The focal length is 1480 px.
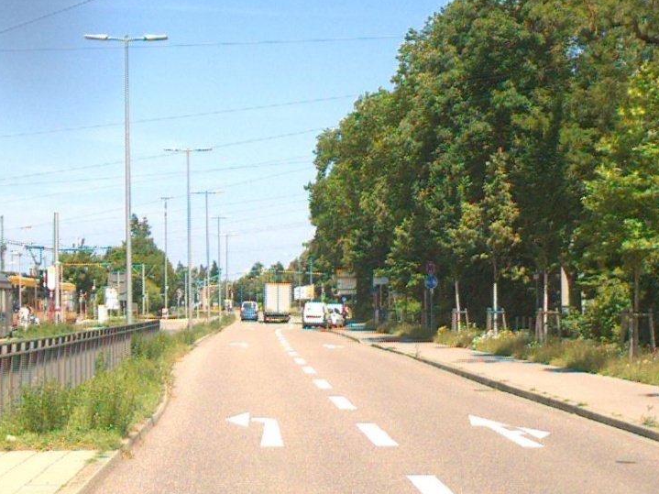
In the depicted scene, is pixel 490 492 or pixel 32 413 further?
pixel 32 413

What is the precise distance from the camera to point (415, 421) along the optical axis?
19.9m

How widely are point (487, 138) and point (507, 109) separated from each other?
1.36 metres

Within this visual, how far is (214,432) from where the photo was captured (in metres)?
17.7

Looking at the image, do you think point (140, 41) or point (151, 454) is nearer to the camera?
point (151, 454)

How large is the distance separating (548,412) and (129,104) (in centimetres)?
2299

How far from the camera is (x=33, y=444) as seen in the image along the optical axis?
47.3 feet

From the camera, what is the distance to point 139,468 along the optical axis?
1363cm

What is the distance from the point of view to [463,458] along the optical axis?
48.3 ft

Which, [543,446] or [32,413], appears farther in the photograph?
[543,446]

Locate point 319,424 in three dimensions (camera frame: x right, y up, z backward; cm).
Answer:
(-13, -218, -1900)

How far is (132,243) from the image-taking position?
137ft

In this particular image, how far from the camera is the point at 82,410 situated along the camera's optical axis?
60.7 ft

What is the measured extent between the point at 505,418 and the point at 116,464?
8069 millimetres

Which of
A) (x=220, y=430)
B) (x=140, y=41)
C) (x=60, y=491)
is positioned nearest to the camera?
(x=60, y=491)

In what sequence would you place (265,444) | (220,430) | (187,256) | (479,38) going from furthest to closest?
(187,256) > (479,38) > (220,430) > (265,444)

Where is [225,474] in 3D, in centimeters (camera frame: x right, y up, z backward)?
(-94, -196, -1332)

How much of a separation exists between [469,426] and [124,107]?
24.9 m

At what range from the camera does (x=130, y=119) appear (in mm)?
41754

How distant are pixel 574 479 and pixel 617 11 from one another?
22.4 m

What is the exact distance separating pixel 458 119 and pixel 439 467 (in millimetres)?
47110

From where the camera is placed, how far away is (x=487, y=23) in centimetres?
5911

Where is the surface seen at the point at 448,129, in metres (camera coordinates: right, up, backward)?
(4.84, 4.56, -60.60)
